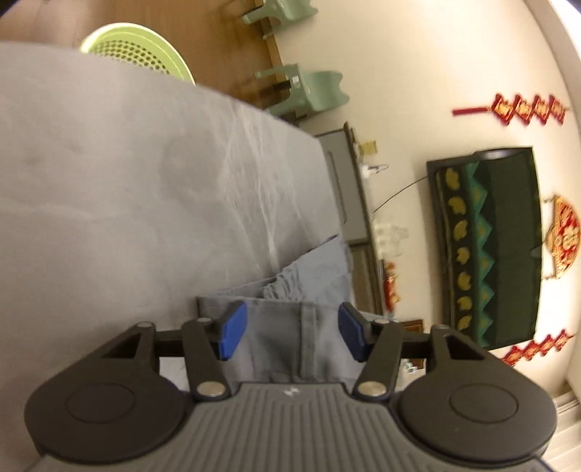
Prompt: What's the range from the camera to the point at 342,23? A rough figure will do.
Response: 5 ft

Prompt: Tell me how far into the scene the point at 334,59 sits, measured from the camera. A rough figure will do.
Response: 5 ft

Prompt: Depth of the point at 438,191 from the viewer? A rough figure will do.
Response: 5 ft

